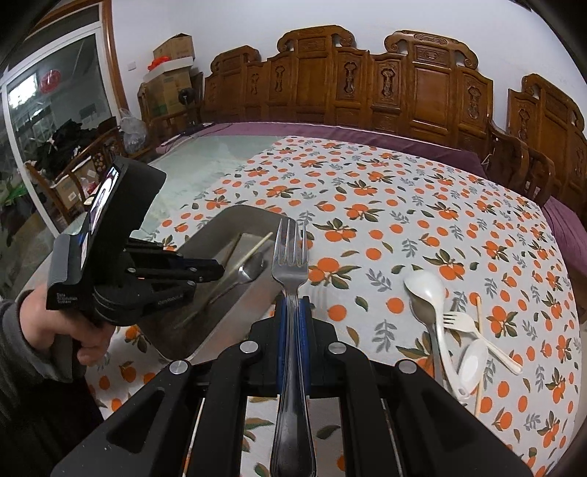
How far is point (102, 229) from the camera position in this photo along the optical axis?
0.098 metres

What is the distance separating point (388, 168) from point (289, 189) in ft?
0.790

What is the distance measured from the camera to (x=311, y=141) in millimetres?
632

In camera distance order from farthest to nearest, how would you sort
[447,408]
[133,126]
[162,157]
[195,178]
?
[133,126] → [162,157] → [195,178] → [447,408]

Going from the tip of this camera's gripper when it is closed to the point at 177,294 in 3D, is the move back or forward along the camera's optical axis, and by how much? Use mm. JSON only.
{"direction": "forward", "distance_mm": 19}

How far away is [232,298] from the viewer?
25.9 cm

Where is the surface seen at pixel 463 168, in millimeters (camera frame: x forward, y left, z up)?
(708, -727, 336)

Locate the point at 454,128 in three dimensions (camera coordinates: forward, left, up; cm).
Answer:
(80.8, -82.8, 60.6)

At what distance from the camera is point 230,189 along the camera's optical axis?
46.0 cm

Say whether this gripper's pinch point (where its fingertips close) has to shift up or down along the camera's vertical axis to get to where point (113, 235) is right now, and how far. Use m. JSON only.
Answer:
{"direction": "up", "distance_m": 0.044}

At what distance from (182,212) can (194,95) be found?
5.400 ft

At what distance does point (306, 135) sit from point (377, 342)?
3.460ft

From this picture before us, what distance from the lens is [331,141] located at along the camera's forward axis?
62.2cm

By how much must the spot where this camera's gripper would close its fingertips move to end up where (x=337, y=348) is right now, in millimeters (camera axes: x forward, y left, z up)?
(-51, -16, -1)

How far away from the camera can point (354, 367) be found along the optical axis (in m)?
0.068

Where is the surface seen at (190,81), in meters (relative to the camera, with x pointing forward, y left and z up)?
(1.567, 0.968, 1.594)

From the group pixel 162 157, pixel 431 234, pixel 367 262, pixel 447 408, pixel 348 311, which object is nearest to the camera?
pixel 447 408

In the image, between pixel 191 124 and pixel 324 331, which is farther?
pixel 191 124

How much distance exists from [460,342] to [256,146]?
0.700 metres

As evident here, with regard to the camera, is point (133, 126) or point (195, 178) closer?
point (195, 178)

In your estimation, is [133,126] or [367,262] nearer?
[367,262]

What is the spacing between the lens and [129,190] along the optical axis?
104 mm

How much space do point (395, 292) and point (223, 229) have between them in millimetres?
244

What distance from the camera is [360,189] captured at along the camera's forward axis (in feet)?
1.340

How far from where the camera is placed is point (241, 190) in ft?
1.485

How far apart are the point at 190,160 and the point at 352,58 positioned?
106.0 cm

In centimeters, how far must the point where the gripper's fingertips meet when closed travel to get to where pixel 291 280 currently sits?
1.8
